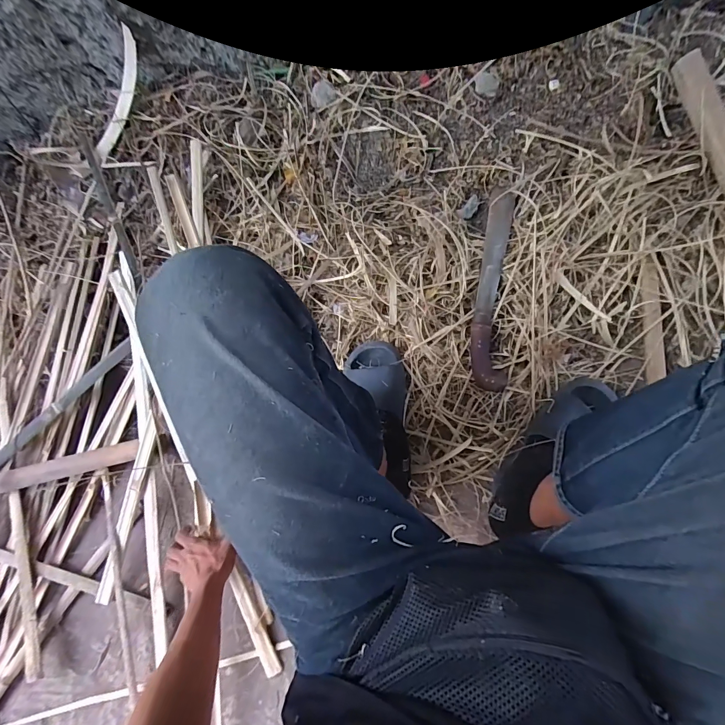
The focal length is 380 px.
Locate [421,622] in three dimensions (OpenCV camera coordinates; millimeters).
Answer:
(51, 227, 332)

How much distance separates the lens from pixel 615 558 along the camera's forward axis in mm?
346

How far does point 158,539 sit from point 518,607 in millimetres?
718

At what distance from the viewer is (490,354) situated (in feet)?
2.416

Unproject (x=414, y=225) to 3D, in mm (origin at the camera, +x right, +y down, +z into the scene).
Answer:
(108, -282, 783)

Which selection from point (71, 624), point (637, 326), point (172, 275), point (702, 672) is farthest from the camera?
point (71, 624)

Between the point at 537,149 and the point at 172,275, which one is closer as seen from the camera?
the point at 172,275

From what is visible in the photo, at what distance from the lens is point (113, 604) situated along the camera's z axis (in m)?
0.749

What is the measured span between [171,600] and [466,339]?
0.770 m

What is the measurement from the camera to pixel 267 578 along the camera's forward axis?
1.079ft

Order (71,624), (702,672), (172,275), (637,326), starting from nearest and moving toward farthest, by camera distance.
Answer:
(172,275), (702,672), (637,326), (71,624)

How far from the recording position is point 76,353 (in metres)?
0.849

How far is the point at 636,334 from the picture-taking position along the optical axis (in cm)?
70.9

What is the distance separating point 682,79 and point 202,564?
1190mm

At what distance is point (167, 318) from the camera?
26.9cm

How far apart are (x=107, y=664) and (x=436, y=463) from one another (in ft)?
2.474

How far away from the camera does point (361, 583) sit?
346 mm

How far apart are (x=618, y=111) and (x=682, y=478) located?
707 millimetres

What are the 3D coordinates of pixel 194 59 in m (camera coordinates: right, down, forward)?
(-0.349, -0.629, 0.789)

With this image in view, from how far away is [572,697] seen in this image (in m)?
0.267

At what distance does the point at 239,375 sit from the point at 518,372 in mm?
591

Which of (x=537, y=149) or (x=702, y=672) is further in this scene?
(x=537, y=149)

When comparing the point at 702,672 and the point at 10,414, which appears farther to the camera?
the point at 10,414
